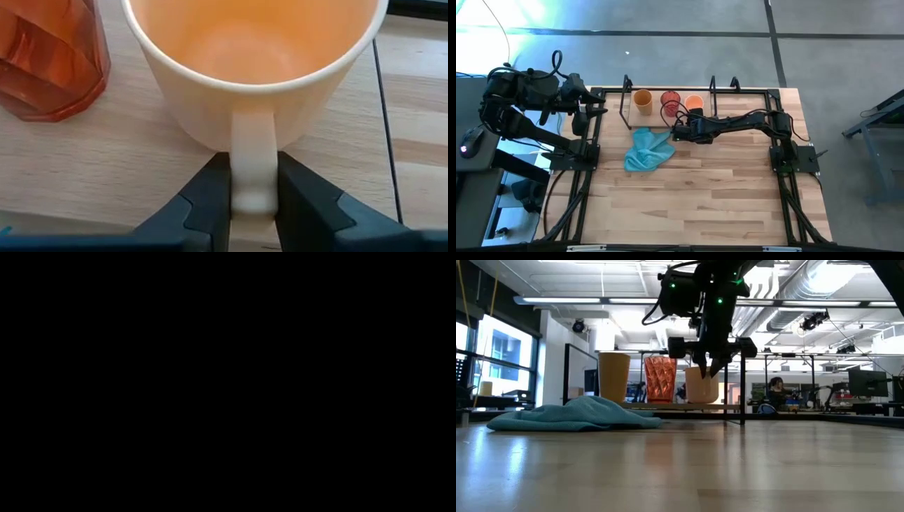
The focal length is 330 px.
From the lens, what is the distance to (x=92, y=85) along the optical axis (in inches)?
7.14

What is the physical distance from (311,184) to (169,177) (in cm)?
10.8

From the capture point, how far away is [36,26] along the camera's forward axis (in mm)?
124

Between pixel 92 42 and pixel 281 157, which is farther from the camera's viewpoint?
pixel 92 42

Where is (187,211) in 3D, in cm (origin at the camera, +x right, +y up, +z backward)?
(-0.7, -1.7, -6.7)

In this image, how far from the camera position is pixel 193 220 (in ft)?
0.21

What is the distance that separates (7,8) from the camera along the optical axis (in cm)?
11.0

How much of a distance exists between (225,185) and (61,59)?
109mm

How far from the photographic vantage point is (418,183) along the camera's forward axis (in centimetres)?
22.6

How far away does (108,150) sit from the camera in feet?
0.60

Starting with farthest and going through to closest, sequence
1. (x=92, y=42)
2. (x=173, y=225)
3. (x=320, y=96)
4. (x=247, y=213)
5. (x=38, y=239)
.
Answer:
(x=92, y=42) > (x=320, y=96) > (x=247, y=213) > (x=173, y=225) > (x=38, y=239)

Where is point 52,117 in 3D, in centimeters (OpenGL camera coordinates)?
(-9.5, 0.5, -18.1)

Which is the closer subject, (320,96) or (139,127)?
(320,96)

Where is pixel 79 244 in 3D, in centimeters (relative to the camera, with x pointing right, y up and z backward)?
(-1.5, -1.2, -3.5)

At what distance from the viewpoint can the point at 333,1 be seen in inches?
5.22

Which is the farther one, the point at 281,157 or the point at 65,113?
the point at 65,113

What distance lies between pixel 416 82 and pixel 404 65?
1.8cm

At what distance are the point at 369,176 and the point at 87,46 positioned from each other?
0.529 ft

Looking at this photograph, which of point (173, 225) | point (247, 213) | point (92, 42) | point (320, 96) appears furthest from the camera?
point (92, 42)

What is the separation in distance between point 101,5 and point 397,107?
0.760 feet

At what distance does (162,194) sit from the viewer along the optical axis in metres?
0.17

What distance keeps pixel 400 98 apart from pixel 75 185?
0.24 m

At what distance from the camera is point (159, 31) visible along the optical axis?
0.452 ft
